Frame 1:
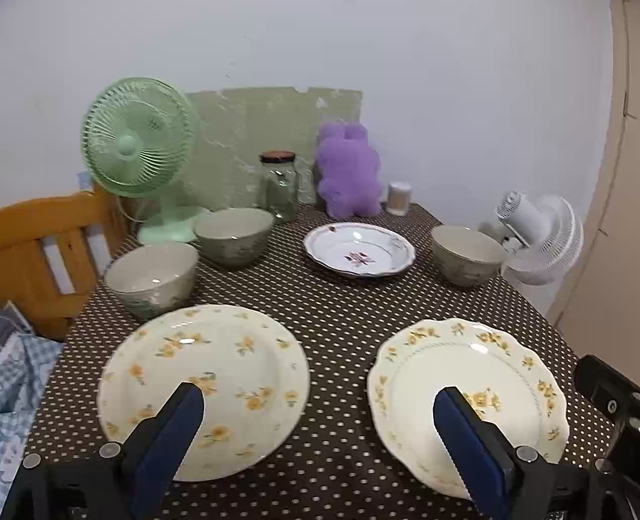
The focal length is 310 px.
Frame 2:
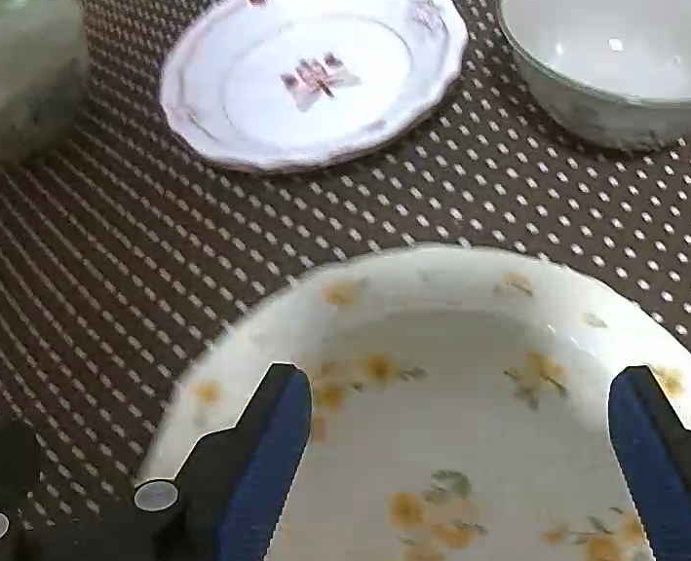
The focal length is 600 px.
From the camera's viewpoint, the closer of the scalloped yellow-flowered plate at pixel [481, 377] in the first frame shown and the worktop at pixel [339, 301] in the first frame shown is the scalloped yellow-flowered plate.
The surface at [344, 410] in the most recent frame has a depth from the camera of 21.7 centimetres.
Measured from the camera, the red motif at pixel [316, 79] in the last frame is 33.5 centimetres away.
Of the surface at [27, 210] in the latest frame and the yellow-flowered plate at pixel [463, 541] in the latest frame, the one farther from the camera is the surface at [27, 210] in the latest frame.
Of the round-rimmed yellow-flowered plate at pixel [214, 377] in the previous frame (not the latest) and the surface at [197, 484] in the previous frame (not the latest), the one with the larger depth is the round-rimmed yellow-flowered plate at pixel [214, 377] in the previous frame (not the latest).
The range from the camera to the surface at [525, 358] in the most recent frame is 20.4 centimetres.
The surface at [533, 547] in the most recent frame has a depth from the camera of 18.7 centimetres.
